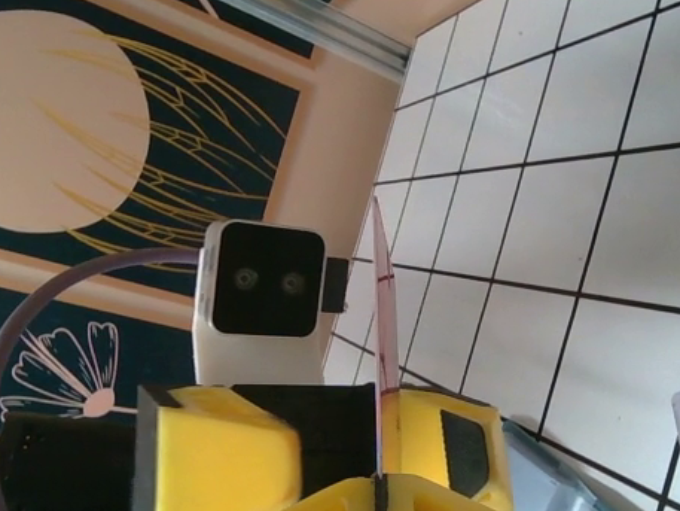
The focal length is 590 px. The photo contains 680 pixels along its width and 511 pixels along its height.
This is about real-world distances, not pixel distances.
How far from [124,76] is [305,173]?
0.830 ft

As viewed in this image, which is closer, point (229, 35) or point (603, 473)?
point (603, 473)

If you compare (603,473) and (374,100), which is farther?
(374,100)

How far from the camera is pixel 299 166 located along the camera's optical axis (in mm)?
820

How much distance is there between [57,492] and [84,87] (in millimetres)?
602

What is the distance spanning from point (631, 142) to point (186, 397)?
1.136 ft

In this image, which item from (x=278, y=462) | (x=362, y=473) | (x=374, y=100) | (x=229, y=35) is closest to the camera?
(x=278, y=462)

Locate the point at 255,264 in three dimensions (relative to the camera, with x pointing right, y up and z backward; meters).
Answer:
(-0.031, -0.003, -0.216)

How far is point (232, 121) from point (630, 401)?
611mm

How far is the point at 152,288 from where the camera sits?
0.762 metres

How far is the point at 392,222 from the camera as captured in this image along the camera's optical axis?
2.270 ft

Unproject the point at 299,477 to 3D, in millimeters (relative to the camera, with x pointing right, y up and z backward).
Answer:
(-9, -51, -134)

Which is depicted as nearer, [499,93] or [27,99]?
[499,93]

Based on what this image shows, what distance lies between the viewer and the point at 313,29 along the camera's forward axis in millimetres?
796

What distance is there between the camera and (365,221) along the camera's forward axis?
30.08 inches

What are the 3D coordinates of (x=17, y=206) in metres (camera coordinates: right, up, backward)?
(-0.376, 0.056, -0.705)

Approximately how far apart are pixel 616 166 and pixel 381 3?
0.442 metres

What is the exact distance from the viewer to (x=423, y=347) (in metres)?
0.548

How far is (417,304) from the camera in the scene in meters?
0.583

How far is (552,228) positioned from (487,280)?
0.079 m

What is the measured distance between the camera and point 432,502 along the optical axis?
78 millimetres

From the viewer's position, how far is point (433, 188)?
2.032 feet

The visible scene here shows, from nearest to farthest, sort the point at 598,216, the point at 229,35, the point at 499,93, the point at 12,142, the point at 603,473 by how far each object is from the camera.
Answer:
the point at 603,473, the point at 598,216, the point at 499,93, the point at 12,142, the point at 229,35
